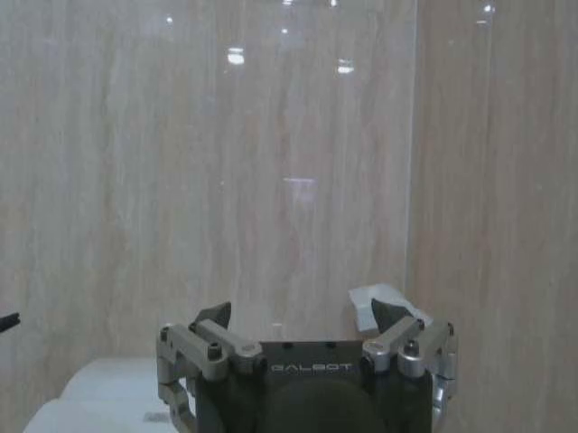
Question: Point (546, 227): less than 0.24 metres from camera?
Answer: No.

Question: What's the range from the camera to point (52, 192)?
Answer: 0.653 metres.

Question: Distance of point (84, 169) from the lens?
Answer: 0.658 metres.

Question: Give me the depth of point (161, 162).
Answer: 0.667 metres.

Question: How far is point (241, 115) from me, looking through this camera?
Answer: 0.681 metres.

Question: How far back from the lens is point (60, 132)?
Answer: 0.658 metres.

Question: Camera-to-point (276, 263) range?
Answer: 0.675 metres.

